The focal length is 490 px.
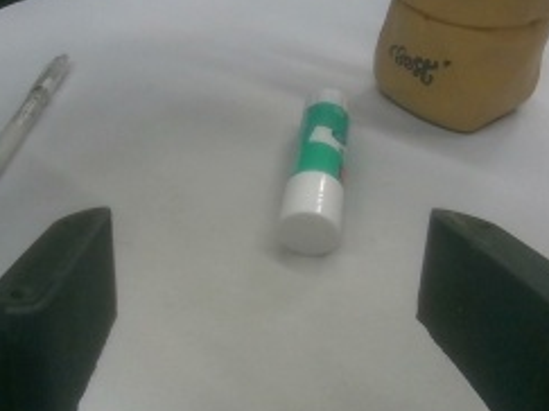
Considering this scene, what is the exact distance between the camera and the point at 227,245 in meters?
0.217

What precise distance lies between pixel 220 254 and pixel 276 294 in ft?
0.106

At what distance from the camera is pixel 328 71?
32.8 cm

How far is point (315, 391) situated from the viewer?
0.548 feet

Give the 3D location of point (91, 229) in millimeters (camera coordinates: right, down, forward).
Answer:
(-33, 4, 85)

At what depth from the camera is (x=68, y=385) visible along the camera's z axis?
0.232 ft

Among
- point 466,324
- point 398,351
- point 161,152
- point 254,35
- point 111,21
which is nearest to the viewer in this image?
point 466,324

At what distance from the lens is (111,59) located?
0.355 meters

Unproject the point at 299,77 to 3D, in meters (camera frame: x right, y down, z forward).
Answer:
(0.015, -0.083, 0.323)

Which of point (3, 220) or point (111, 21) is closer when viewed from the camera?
point (3, 220)

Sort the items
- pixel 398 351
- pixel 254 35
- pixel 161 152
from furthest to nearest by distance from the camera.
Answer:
pixel 254 35, pixel 161 152, pixel 398 351

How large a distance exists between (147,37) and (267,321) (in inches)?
11.01

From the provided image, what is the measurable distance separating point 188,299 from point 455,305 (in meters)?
0.124

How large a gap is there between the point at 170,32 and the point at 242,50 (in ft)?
0.229

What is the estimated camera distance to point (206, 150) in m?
0.269

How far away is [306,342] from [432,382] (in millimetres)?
44

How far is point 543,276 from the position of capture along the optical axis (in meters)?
0.078

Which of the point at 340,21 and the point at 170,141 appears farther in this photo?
the point at 340,21

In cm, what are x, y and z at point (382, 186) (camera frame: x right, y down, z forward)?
(5.1, -0.9, 24.3)

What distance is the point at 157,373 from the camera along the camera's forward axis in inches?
6.76

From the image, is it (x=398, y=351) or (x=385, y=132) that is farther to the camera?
(x=385, y=132)

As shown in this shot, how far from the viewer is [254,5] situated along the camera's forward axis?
41.6 cm

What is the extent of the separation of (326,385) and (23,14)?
1.401 ft
